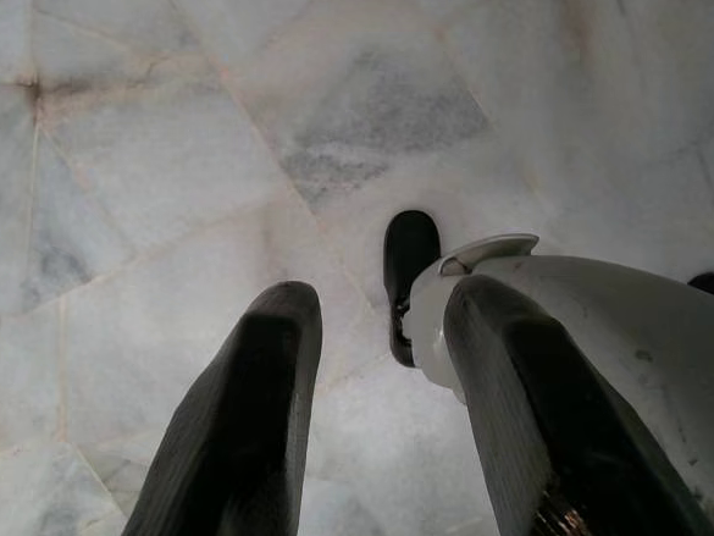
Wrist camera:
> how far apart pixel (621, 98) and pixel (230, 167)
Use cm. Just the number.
51
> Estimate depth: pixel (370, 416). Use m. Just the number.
0.68
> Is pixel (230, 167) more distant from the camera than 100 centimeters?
no
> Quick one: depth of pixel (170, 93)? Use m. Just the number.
0.65
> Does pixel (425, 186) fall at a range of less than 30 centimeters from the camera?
no
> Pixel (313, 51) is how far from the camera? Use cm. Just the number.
64
